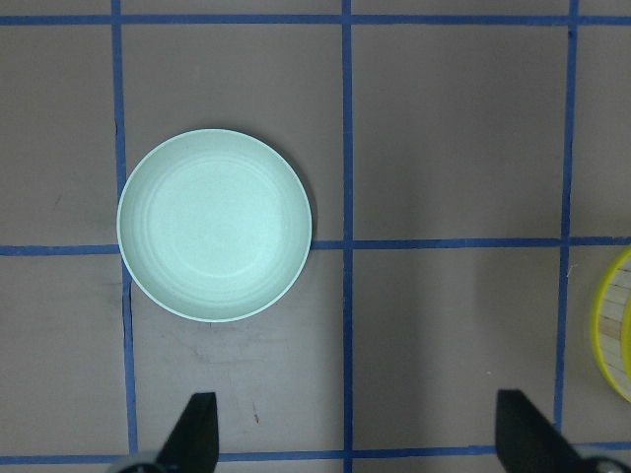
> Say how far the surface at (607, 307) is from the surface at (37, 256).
I get 615 millimeters.
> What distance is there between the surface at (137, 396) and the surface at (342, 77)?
That's roughly 416 millimeters.
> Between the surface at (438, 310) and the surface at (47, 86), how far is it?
About 485 millimeters.
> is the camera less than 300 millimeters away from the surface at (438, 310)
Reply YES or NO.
NO.
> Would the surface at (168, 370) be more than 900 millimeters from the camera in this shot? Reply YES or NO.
NO.
